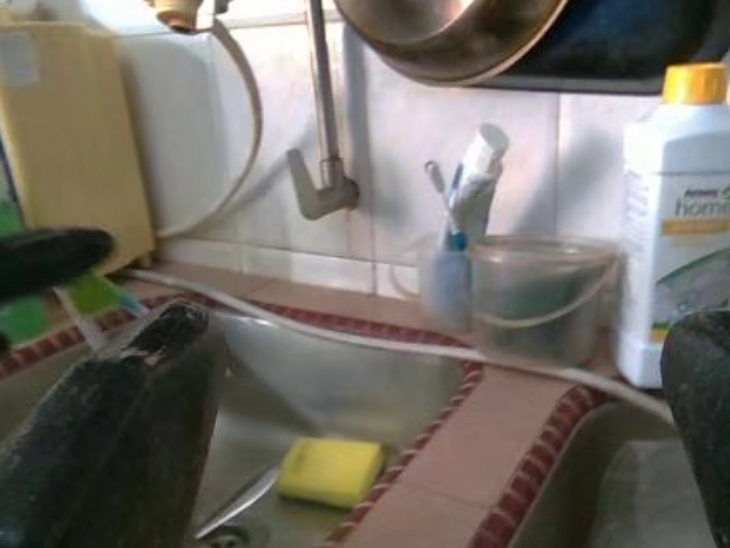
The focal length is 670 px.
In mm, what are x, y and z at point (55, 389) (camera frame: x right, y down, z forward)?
(-33, 12, 72)

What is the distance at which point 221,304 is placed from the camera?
2.419 ft

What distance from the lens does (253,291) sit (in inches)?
29.98

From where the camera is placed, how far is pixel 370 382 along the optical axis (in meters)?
0.641

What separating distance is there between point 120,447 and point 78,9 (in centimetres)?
89.3

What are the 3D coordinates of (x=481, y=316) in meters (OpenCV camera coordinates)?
(0.093, 0.034, 0.527)

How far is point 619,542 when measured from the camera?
463mm

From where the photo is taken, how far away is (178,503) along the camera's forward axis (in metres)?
0.081

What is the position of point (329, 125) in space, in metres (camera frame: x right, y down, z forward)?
(-0.034, -0.144, 0.656)

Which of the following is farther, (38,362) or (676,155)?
(38,362)

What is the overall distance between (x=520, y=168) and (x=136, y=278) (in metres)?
0.477

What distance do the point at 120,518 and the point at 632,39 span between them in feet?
1.641

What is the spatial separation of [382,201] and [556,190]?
182 millimetres

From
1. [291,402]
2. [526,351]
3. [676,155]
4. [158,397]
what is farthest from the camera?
[291,402]

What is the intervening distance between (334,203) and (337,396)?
0.634ft

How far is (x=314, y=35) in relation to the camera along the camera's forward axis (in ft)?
2.069

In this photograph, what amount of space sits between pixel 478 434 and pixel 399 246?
277mm

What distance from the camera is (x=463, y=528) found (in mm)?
366

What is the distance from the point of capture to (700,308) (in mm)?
464

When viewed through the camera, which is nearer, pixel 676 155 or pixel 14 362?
pixel 676 155

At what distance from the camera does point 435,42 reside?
0.523 m

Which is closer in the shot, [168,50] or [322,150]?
[322,150]

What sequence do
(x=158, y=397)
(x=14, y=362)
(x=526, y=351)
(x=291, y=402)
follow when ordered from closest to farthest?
(x=158, y=397)
(x=526, y=351)
(x=14, y=362)
(x=291, y=402)
